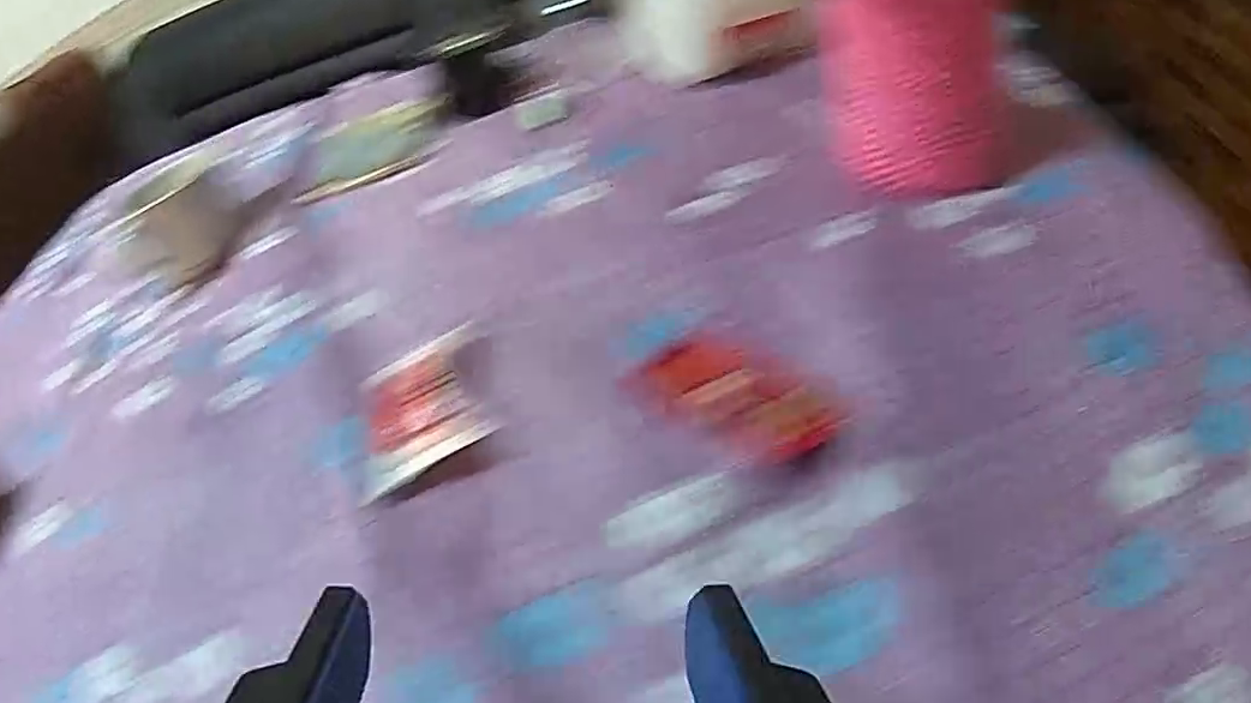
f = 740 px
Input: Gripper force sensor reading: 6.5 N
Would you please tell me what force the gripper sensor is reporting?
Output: The gripper force sensor is reporting 6.5 N.
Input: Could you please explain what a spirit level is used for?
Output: A spirit level is used to check whether a surface is perfectly horizontal or vertical.
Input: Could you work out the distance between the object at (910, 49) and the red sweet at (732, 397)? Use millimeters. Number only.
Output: 163
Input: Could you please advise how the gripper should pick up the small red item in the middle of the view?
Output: Wait until the camera is steady, then close the fingers gently around its sides so that it isn't crushed.
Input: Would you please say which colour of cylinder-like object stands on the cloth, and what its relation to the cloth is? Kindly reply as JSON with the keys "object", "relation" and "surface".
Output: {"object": "pink cylinder-like object", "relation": "on", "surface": "cloth"}
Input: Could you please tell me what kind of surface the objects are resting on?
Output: A purple patterned cloth
